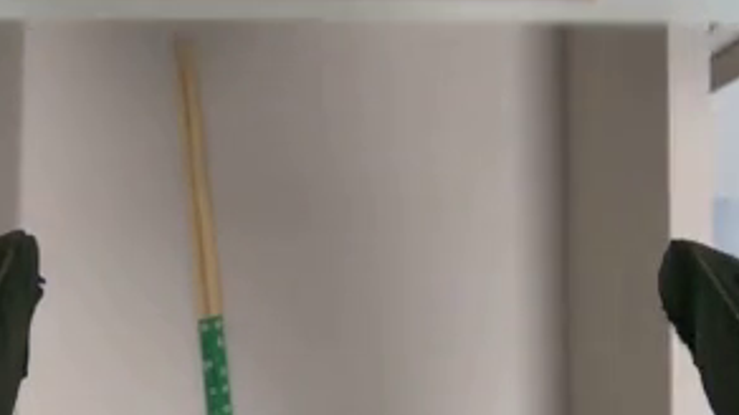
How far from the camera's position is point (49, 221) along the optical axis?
45.5 cm

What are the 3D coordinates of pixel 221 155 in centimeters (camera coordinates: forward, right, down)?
(46.6, -8.5, -2.9)

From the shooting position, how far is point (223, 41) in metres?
0.469

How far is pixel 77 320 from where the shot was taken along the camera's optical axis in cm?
45.7

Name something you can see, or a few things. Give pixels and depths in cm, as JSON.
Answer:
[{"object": "drawer", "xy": [451, 335], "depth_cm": 47.0}, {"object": "chopsticks", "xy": [203, 244], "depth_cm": 46.2}]

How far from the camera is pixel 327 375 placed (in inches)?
18.29

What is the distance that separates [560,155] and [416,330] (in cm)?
12.7

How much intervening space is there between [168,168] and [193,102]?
1.55 inches

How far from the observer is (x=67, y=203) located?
0.456 meters

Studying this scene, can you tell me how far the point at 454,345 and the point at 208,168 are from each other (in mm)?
171

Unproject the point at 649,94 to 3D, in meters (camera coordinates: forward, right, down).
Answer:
(0.375, 0.119, -0.048)

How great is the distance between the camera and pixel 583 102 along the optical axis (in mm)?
460

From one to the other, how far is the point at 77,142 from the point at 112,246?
6.1cm

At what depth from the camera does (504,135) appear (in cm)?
47.7

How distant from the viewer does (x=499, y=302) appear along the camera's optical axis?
47.3cm
